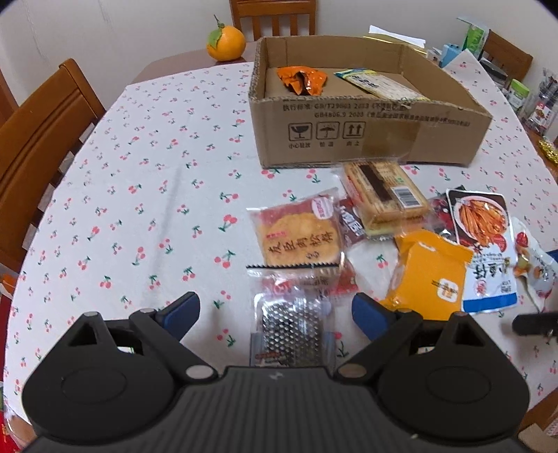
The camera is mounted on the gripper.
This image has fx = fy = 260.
(1) need distance the cardboard box near 366,136 to the spot near 140,209
(Unit: millimeters) Roughly is fine.
Solution: 229
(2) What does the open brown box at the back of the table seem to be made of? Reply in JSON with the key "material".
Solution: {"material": "cardboard"}
(3) How far is the spot at 457,174 from where the picture was taken, in millimeters? Roughly is fine.
Solution: 240
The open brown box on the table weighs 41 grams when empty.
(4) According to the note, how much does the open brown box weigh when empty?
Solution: The open brown box weighs 41 grams when empty.
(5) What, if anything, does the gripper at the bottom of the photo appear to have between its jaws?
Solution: A small clear-edged snack packet
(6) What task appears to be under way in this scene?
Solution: Packing snack packets into a box
